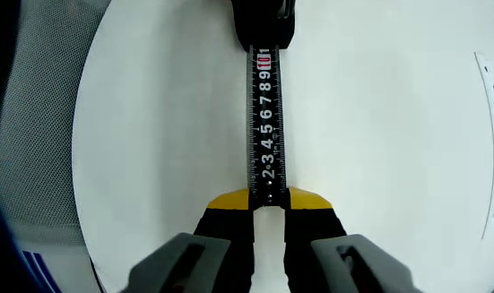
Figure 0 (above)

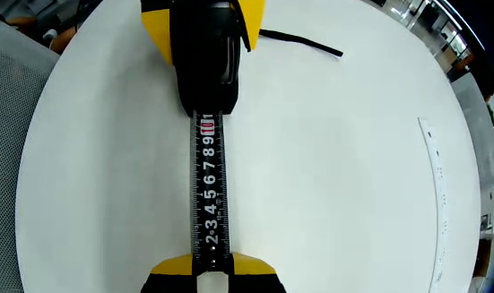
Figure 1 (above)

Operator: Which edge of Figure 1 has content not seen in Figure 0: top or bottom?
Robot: top
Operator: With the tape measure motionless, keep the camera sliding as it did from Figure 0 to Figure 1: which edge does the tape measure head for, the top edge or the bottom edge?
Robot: the bottom edge
